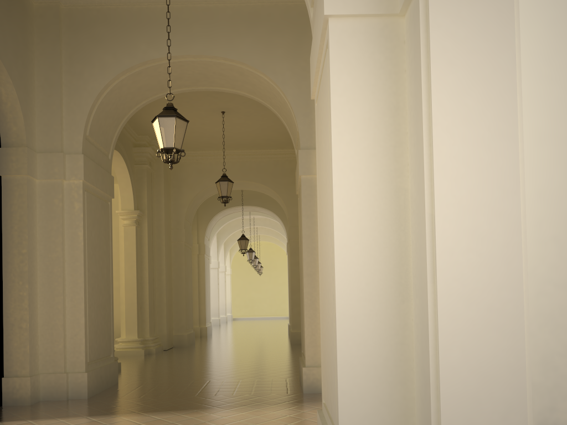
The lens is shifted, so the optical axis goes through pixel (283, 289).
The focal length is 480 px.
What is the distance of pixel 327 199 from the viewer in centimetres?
388

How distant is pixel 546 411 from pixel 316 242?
4.26 meters

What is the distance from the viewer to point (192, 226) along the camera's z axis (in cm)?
2090

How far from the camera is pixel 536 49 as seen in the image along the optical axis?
494 cm

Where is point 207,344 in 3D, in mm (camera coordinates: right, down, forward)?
(-2676, 1937, 17169)

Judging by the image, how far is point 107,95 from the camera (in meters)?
8.27

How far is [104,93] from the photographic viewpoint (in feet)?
26.9

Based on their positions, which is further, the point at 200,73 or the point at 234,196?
the point at 234,196

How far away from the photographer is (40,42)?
26.0 ft

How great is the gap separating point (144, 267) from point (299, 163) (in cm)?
817

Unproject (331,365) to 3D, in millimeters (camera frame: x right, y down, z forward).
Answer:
(382, 598, 3828)

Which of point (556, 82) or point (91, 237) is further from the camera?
point (91, 237)

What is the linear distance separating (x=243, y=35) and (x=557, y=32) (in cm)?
491

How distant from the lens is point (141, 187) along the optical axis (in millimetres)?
14725

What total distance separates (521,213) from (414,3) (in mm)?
1582

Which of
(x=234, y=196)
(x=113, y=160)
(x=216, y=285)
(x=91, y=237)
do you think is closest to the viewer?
(x=91, y=237)

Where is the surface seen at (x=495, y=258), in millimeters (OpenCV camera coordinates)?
(1346, -198, 3082)

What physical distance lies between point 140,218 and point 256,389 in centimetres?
830

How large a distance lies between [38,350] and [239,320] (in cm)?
2978

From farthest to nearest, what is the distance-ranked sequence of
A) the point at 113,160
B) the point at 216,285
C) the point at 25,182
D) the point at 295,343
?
the point at 216,285, the point at 295,343, the point at 113,160, the point at 25,182

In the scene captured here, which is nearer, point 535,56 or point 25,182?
point 535,56

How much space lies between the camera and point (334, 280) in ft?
11.5

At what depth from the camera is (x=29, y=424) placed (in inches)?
247
